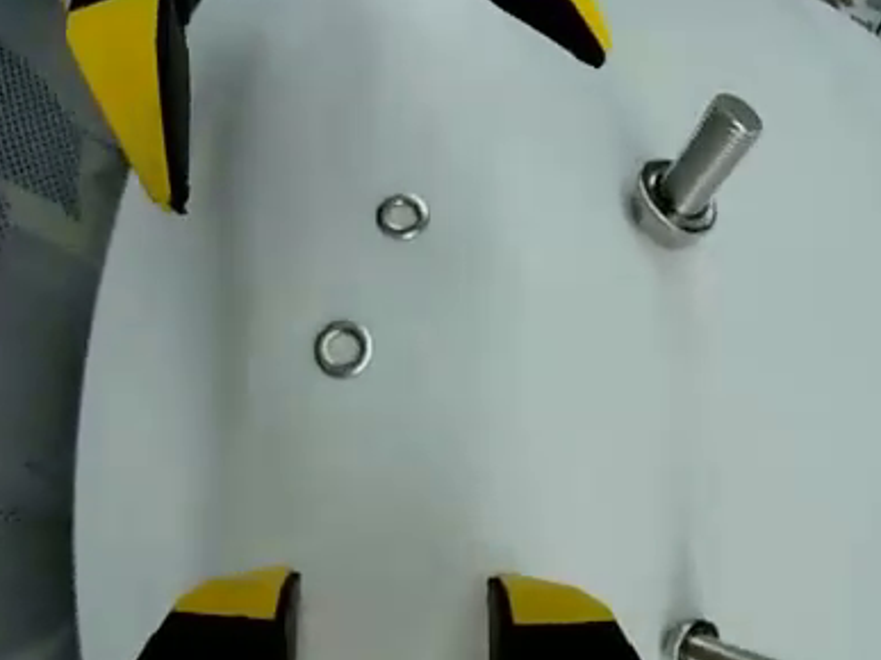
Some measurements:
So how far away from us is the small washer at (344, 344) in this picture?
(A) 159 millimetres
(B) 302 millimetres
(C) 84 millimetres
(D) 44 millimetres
(A)

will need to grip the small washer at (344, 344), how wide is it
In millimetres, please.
19 millimetres.

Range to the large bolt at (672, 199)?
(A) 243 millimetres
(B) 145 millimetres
(B)

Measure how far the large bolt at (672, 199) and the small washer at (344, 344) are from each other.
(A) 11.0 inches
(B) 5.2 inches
(B)

